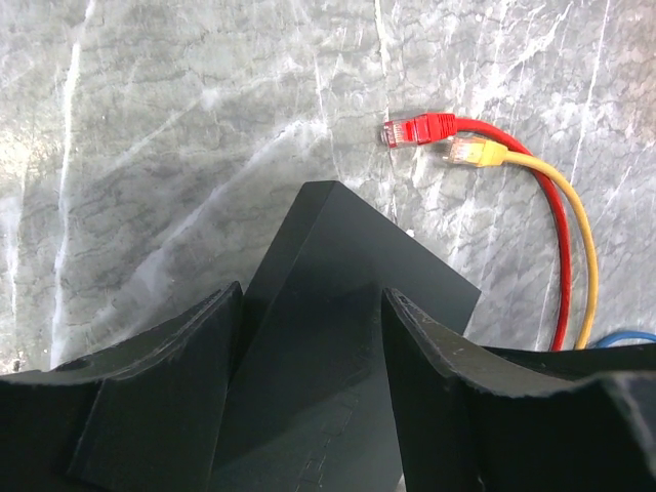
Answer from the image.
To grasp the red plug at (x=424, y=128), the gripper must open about 1.2cm.
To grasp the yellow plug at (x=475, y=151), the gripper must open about 1.3cm.
